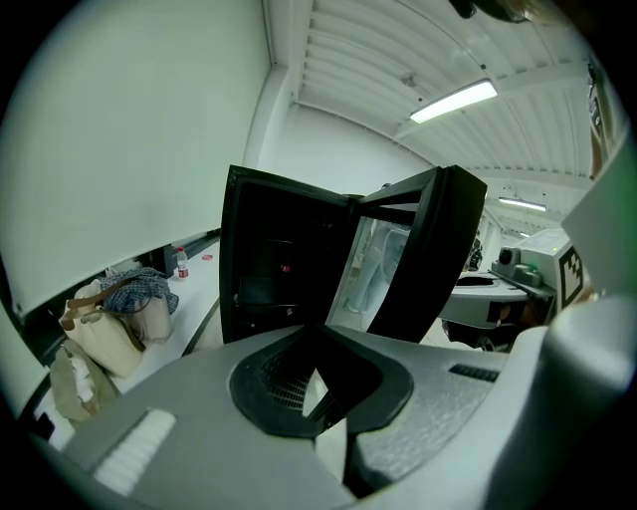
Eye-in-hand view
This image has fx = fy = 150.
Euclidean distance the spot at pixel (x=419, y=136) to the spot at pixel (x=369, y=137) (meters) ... 1.00
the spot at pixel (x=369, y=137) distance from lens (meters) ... 2.36
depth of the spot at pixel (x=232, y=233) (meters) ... 0.33
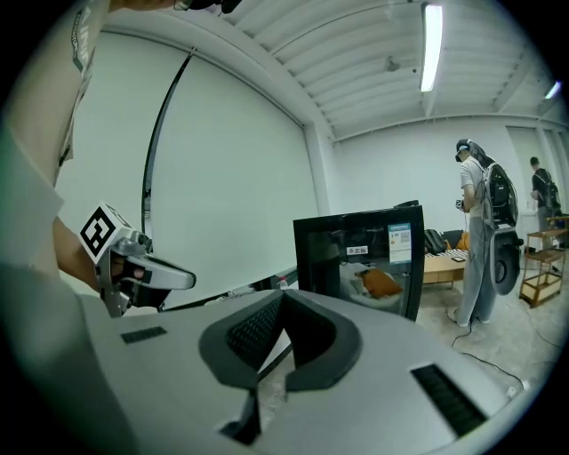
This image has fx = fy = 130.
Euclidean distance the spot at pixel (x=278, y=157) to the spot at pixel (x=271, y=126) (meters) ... 0.38
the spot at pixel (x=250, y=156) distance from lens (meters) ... 1.02
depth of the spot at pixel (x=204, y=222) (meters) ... 0.73
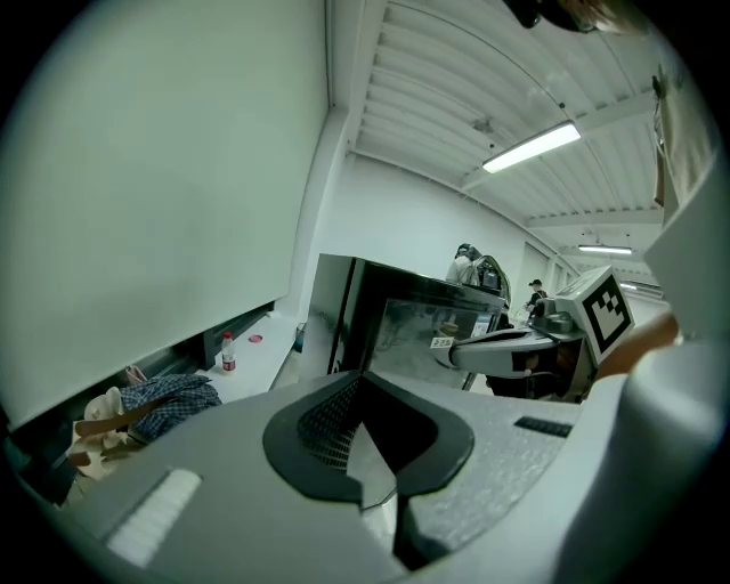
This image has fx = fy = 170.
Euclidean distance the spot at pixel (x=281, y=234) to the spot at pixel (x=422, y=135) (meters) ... 2.24
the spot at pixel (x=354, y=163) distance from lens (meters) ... 2.34
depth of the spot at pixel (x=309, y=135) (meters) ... 1.06
